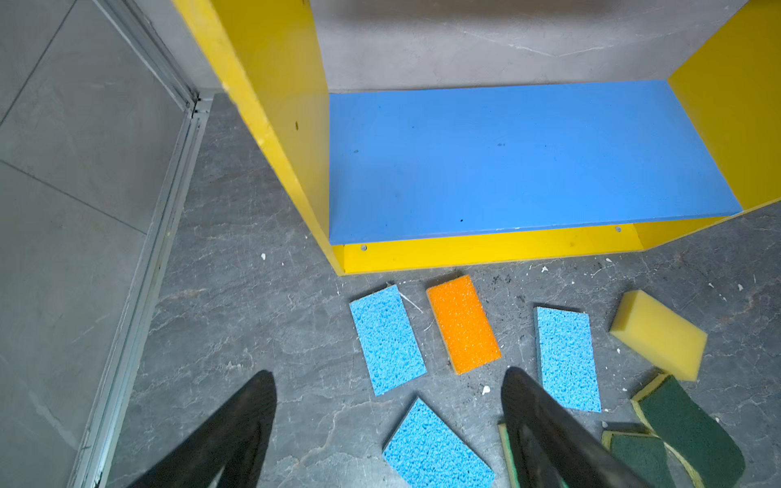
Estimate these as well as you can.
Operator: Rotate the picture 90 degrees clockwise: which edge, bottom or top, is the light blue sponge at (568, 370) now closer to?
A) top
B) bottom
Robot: B)
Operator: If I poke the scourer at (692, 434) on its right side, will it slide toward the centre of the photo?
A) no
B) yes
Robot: B)
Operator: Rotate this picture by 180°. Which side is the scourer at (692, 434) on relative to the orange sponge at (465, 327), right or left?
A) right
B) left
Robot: B)
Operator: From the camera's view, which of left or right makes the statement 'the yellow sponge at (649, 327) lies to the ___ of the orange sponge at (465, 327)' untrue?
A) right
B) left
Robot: B)
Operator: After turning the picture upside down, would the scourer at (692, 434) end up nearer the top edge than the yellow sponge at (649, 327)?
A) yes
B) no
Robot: A)
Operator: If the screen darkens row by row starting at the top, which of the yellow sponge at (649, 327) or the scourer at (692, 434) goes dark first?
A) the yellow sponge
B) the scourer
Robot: A)
